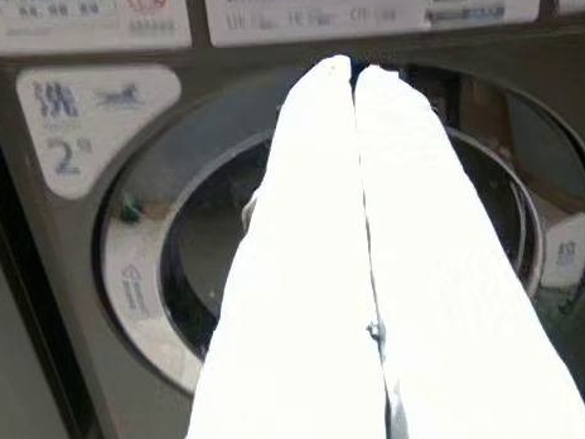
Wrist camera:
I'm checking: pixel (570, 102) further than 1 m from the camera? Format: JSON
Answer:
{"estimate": false}
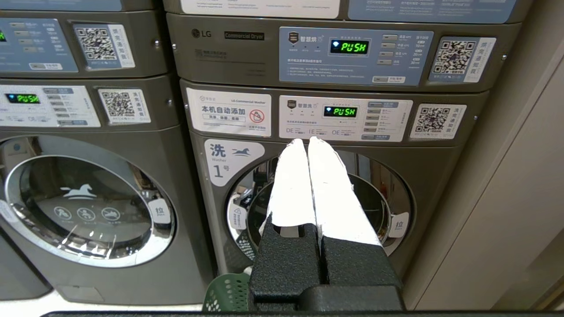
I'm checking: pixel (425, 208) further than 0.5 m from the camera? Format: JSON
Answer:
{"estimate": true}
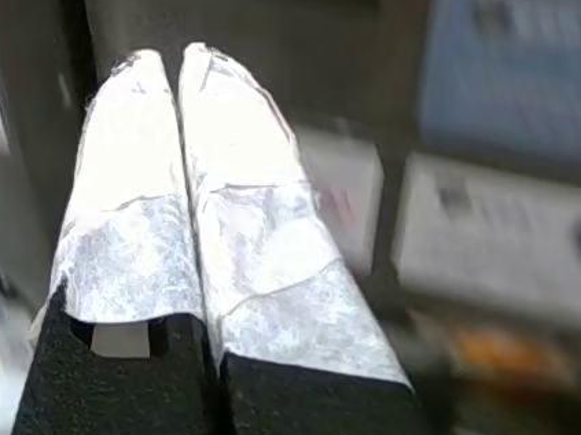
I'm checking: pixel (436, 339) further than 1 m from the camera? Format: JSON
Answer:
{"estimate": false}
